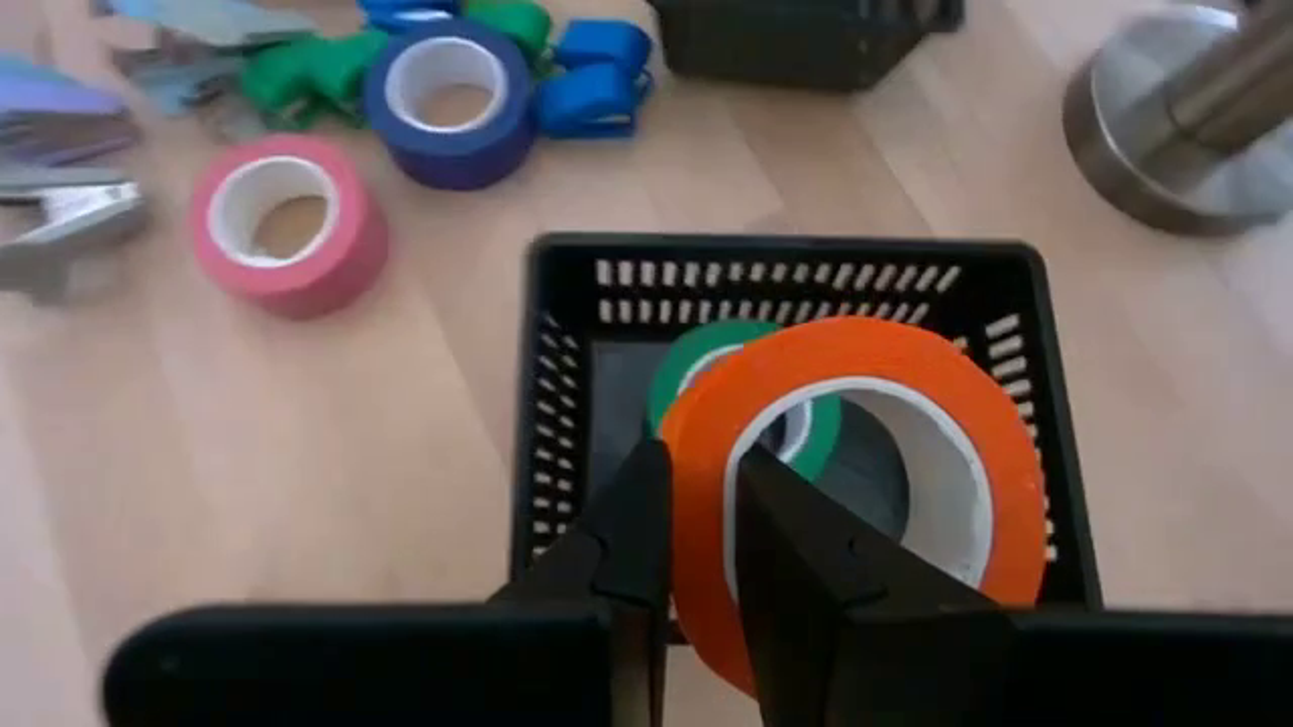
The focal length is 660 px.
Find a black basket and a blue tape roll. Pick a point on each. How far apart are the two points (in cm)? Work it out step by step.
Black basket: at (819, 43), depth ≈ 23.8 cm
Blue tape roll: at (455, 158), depth ≈ 23.4 cm
Difference in the image plane ≈ 13.8 cm
Depth difference = 23.8 - 23.4 = 0.4 cm
Distance = sqrt(difference in the image plane^2 + depth difference^2) = sqrt(13.8^2 + 0.4^2) = 13.8 cm
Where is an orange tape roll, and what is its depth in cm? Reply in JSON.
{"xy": [944, 410], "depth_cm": 10.4}
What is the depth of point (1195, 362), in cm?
24.7
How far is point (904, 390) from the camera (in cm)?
10.3
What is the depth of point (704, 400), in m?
0.099
